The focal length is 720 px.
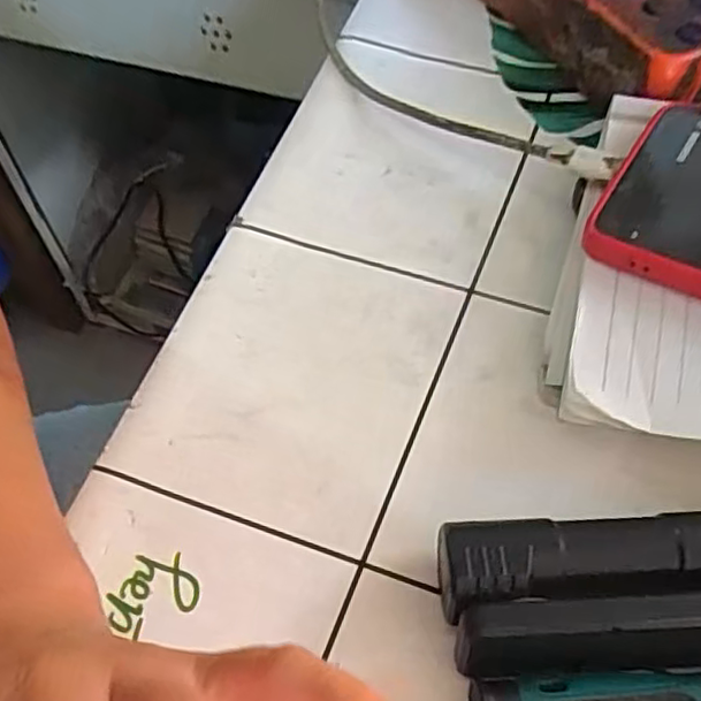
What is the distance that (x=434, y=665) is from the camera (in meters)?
0.213

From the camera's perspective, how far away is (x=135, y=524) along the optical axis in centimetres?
24.5

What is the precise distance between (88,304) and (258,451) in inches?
38.16

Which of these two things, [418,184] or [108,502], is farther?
[418,184]

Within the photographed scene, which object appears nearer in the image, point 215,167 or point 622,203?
point 622,203

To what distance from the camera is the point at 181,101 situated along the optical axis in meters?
1.044

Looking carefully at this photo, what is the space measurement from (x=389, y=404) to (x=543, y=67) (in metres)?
0.185

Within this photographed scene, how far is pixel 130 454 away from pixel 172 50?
577 millimetres

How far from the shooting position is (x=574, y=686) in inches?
7.78

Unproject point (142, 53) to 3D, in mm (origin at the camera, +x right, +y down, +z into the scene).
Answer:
(-199, -265, 757)

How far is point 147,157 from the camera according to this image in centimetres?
111.9

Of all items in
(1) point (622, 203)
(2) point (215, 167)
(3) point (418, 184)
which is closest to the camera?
(1) point (622, 203)

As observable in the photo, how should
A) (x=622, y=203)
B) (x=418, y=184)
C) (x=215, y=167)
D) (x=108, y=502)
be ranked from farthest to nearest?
1. (x=215, y=167)
2. (x=418, y=184)
3. (x=622, y=203)
4. (x=108, y=502)

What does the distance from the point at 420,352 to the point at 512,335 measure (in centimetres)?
3.7

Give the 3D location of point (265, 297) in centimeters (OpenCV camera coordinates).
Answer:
(-3.5, -1.8, 30.0)

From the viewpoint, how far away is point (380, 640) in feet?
0.718

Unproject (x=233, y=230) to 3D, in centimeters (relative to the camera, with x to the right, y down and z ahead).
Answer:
(-5.0, -4.6, 32.1)

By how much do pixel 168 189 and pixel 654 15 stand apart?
884mm

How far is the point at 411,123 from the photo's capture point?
347mm

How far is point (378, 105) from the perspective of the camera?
1.163ft

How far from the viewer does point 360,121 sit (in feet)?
1.163

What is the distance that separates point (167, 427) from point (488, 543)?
0.125 m
